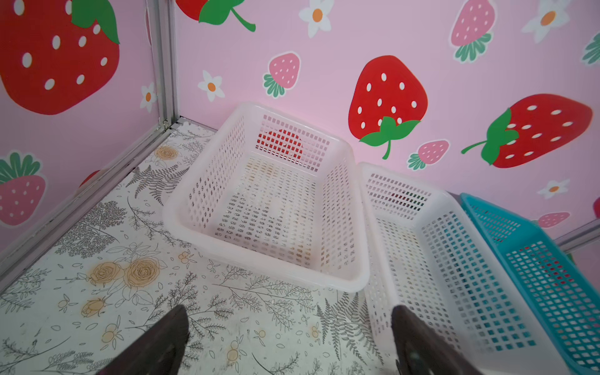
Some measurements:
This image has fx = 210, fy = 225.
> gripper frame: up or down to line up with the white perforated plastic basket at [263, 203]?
Down.
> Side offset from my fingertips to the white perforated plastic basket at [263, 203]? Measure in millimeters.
51 millimeters left.
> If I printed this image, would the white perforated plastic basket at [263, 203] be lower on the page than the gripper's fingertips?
No.
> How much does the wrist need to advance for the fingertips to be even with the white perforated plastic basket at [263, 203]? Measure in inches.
12.1 inches.
